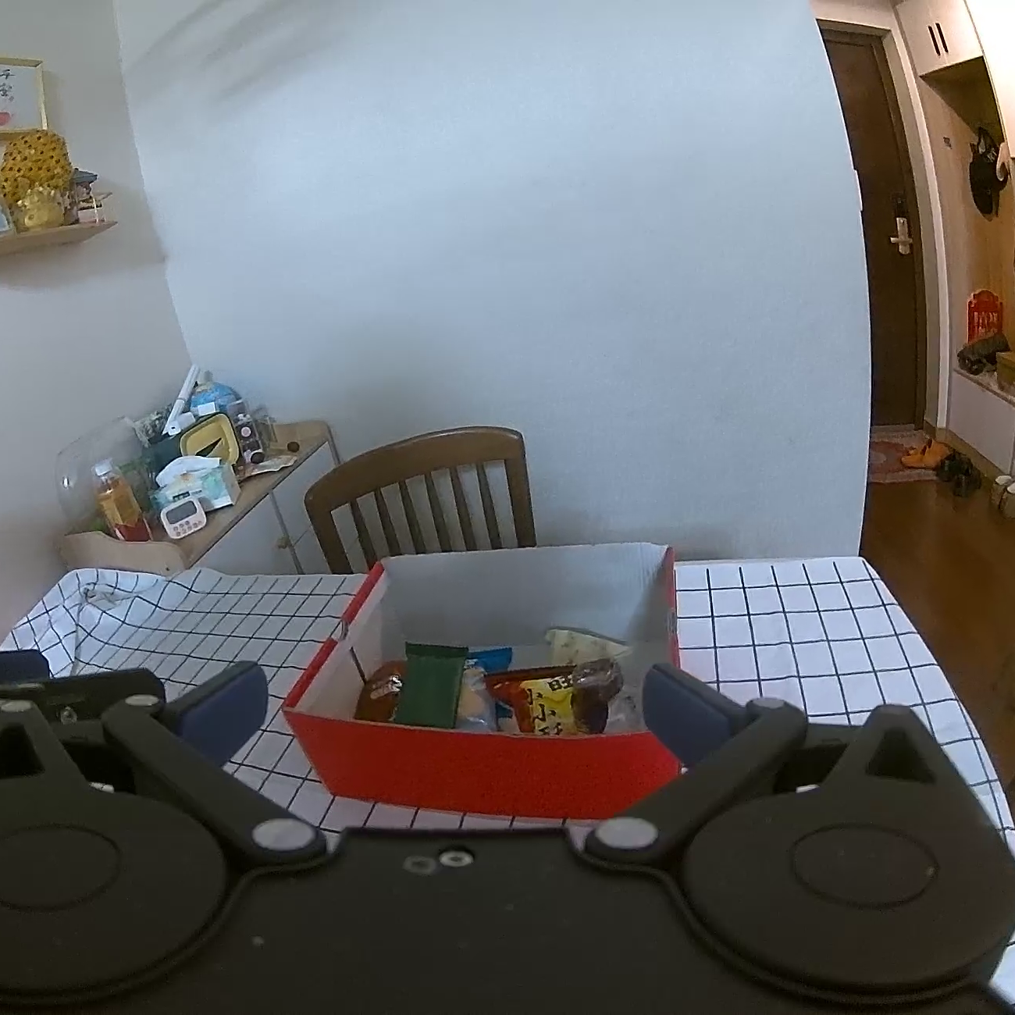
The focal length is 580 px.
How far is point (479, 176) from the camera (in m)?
1.030
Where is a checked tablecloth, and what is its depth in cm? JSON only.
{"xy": [799, 625], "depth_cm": 49.3}
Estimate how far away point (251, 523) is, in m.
1.063
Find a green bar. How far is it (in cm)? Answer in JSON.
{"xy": [432, 680], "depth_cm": 45.6}
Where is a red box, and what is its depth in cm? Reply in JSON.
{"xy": [502, 762], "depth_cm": 35.4}
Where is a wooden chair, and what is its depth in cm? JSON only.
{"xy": [438, 458], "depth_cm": 116.4}
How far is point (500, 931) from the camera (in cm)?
4.4
